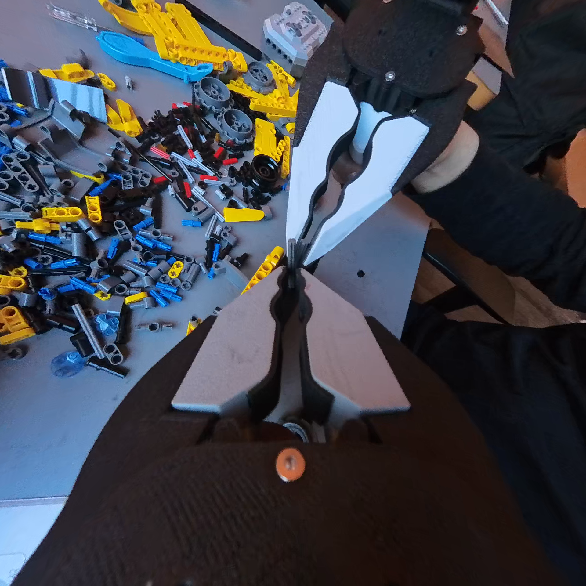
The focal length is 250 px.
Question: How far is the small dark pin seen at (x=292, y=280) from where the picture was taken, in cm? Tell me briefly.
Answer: Looks like 12.5 cm.

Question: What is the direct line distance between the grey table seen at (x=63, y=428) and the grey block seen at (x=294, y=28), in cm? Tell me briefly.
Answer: Close to 45.0 cm.

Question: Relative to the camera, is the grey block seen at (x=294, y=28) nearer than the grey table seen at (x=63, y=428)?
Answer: No.

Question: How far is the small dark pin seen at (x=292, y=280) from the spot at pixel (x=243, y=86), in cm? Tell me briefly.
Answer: ~28.3 cm

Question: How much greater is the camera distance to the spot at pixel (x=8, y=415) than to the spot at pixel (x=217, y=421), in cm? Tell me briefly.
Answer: The gap is 7.9 cm.

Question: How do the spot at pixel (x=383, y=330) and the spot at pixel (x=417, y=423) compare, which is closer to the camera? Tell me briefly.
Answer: the spot at pixel (x=417, y=423)

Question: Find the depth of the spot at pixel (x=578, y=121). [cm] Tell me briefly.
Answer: Maybe 67.3 cm.

